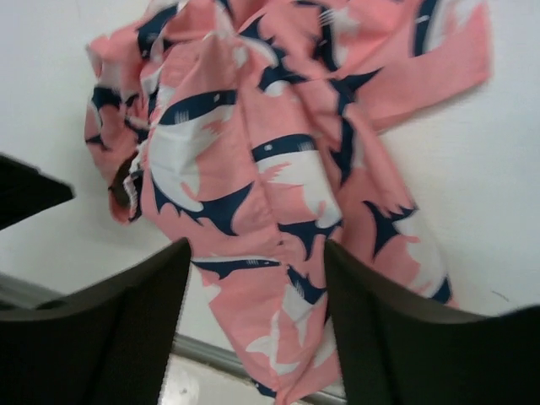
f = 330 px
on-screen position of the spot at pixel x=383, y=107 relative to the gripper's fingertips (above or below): Above.
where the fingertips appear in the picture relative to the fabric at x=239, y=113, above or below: Below.
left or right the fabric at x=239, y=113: Left.
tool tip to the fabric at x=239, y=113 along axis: 5 in.
